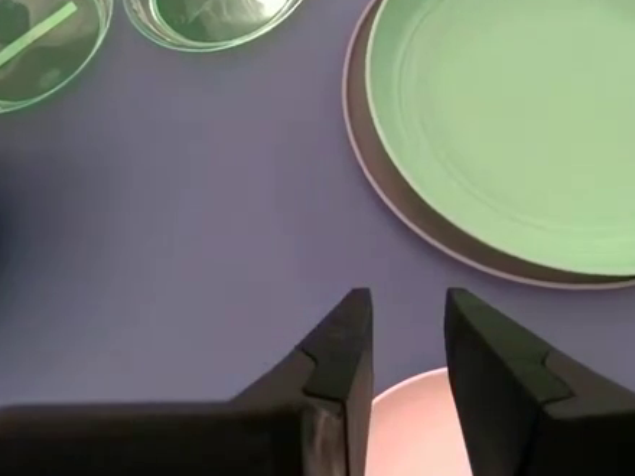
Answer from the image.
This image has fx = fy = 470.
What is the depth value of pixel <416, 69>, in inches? 11.5in
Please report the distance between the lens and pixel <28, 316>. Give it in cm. 31.8cm
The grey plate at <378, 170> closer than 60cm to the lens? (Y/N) Y
